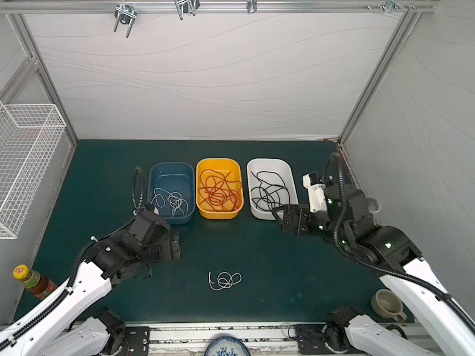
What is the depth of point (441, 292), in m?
0.435
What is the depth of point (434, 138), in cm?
80.3
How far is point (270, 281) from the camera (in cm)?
85.7
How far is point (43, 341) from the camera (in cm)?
42.7
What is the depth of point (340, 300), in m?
0.828
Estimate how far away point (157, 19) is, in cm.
86.7
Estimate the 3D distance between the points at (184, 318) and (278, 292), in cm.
28.4
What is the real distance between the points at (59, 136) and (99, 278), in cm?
45.7
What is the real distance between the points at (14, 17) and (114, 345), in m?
0.945
